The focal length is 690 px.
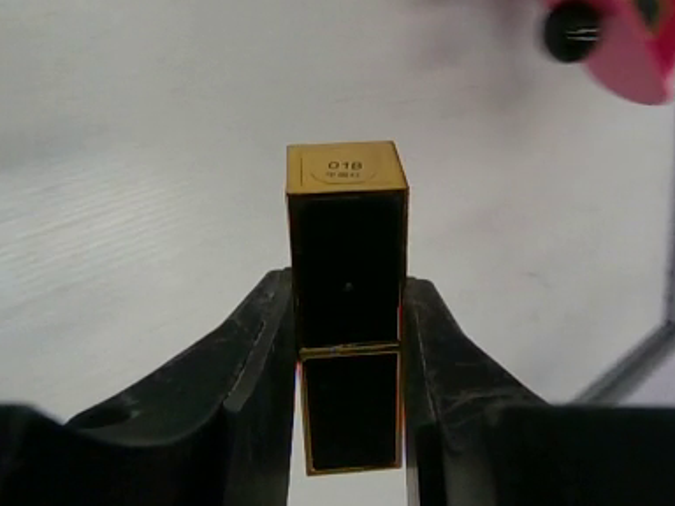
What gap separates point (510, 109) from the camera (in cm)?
43.2

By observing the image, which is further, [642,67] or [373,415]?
[642,67]

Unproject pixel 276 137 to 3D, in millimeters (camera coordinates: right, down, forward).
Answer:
(-28, -53, 319)

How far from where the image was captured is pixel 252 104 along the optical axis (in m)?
0.30

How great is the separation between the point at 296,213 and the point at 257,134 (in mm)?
195

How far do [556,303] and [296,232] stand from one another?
443 millimetres

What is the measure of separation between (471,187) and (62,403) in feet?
0.85

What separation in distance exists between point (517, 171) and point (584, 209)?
10.6 centimetres

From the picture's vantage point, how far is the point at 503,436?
38 mm

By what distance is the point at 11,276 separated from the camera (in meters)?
0.26

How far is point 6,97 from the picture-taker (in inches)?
9.43

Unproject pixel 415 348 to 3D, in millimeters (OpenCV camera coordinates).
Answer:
(12, 14, 102)

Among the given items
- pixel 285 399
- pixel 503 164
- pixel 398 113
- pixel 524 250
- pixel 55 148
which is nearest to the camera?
pixel 285 399

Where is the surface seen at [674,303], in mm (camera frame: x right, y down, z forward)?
(372, 56, 742)

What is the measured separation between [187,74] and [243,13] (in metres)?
0.04

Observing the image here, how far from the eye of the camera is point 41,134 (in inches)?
9.85

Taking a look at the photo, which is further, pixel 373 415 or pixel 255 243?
pixel 255 243

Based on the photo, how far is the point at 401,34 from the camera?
35.3 cm

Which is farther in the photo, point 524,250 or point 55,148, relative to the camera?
point 524,250

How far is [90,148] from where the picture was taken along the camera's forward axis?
0.26 meters

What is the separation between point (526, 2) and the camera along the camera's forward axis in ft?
1.37

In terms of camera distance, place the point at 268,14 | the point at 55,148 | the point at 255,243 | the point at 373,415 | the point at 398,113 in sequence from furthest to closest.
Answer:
the point at 398,113 → the point at 255,243 → the point at 268,14 → the point at 55,148 → the point at 373,415

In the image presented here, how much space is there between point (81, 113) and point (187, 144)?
4.5 centimetres
